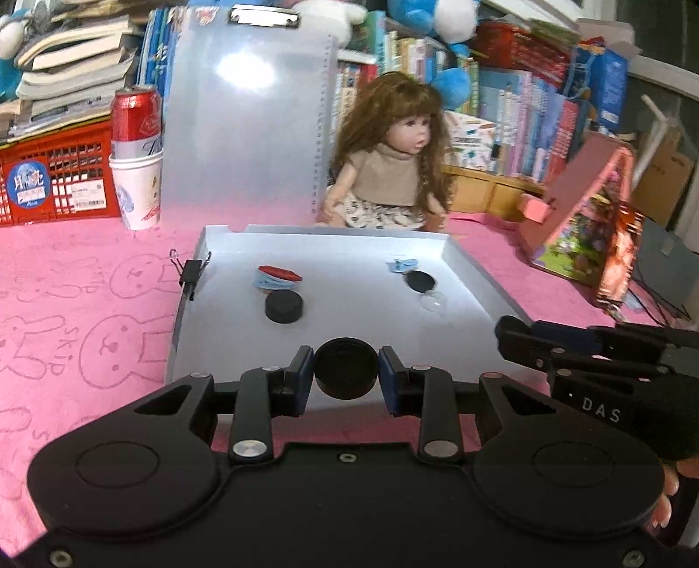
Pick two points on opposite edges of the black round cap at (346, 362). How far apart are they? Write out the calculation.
True span ≈ 3.1 cm
Opposite edges: (346, 337), (346, 400)
Span in pixels = 400 − 337 = 63 px
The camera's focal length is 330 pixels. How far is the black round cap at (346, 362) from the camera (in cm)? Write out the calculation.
Distance = focal length × true span / span in pixels = 330 × 3.1 / 63 = 16.2 cm
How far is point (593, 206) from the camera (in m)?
0.398
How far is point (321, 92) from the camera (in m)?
0.390
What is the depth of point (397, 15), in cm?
43.0
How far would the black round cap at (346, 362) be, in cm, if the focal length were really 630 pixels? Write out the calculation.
Distance = focal length × true span / span in pixels = 630 × 3.1 / 63 = 31.0 cm
